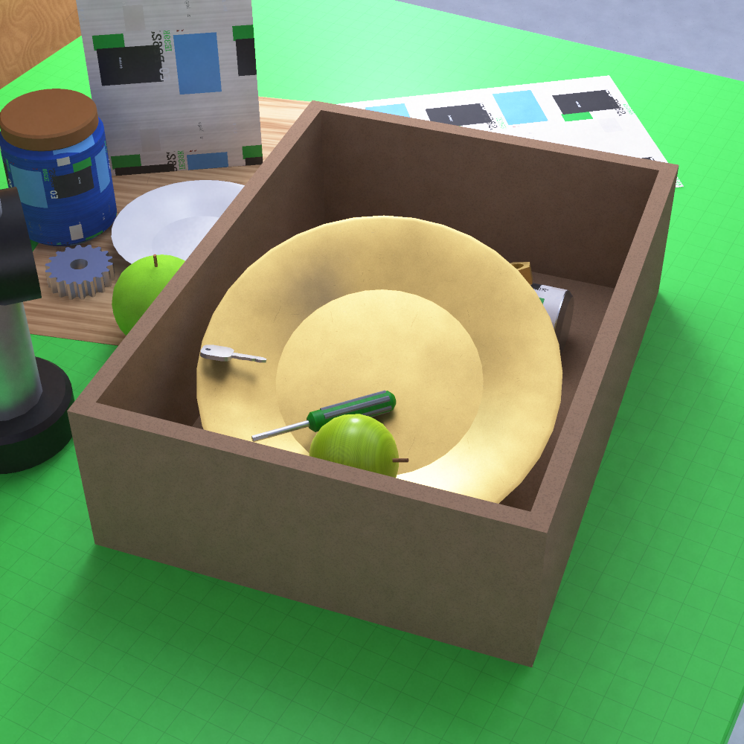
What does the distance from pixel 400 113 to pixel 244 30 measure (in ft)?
0.70

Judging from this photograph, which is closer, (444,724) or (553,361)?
(444,724)

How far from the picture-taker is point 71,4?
1575 mm

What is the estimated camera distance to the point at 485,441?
899 millimetres

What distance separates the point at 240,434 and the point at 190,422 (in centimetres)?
9.2

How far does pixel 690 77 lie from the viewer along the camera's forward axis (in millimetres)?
1383

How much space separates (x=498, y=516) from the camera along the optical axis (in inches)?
29.89

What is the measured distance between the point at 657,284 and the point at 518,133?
0.923 feet

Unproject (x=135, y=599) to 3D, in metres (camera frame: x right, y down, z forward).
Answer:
(-0.152, 0.145, 0.872)

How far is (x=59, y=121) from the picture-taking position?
1.11 meters

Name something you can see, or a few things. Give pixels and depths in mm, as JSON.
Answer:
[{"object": "gear", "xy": [79, 271], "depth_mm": 1112}, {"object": "key", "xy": [226, 354], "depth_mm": 913}]

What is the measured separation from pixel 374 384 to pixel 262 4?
734 mm

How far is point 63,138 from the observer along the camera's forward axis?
1.10 metres

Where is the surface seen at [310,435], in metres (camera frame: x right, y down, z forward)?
(-0.041, 0.043, 0.911)

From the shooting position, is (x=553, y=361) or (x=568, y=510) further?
(x=553, y=361)

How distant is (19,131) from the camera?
1.10 m

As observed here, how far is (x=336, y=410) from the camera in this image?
895 millimetres

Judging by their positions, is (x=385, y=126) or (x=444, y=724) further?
(x=385, y=126)
